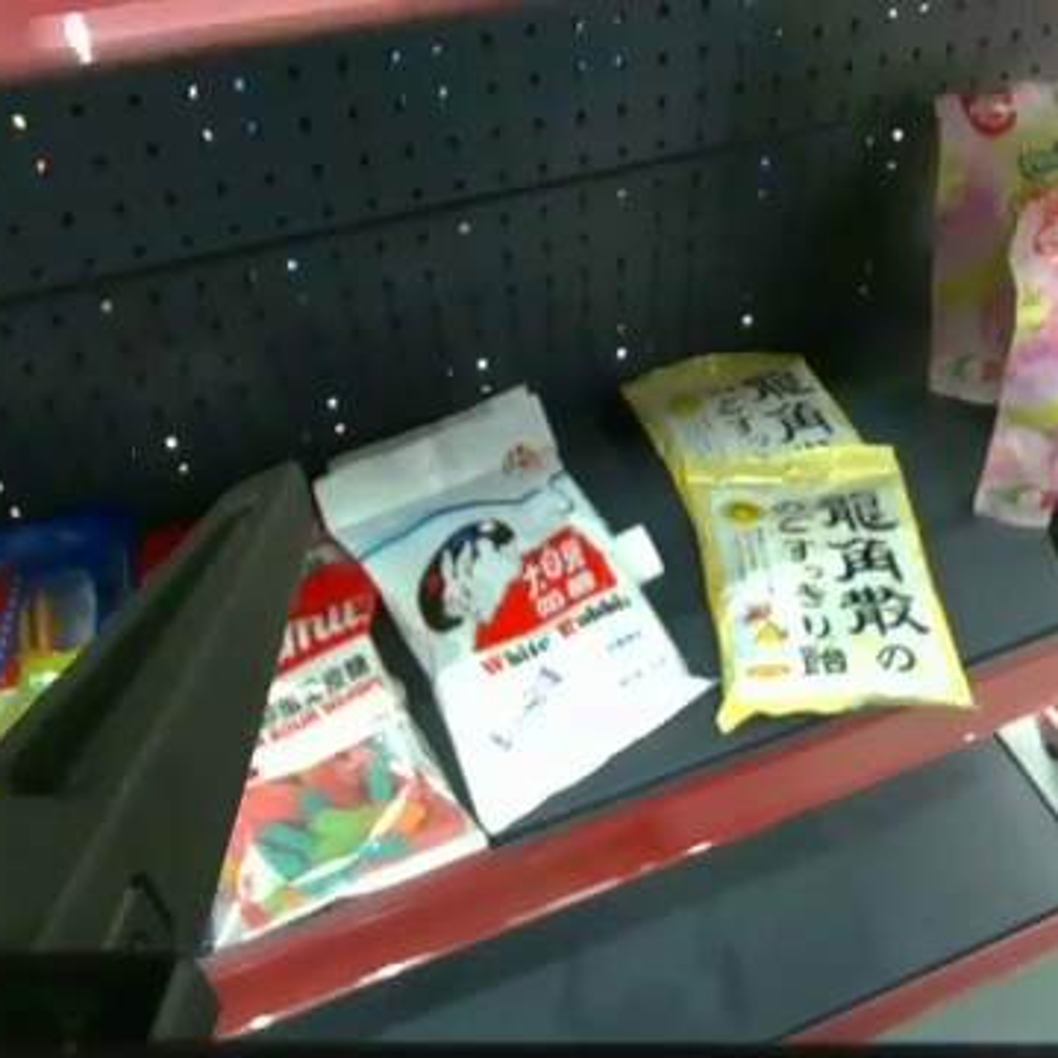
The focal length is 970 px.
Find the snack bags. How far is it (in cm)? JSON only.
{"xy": [809, 574], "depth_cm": 54.3}
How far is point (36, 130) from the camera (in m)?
0.449
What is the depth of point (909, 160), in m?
0.645
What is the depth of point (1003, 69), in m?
0.627
